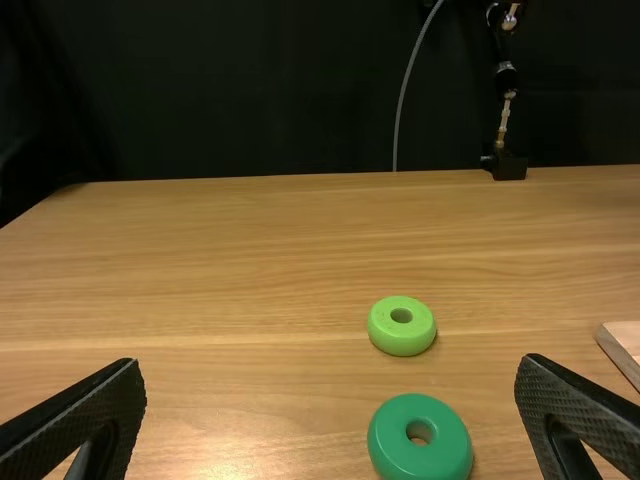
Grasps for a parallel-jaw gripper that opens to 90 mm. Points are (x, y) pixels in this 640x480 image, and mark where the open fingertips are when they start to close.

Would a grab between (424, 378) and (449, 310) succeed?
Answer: No

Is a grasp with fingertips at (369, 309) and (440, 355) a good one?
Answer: Yes

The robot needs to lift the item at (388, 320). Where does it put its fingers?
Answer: [[355, 325], [449, 337]]

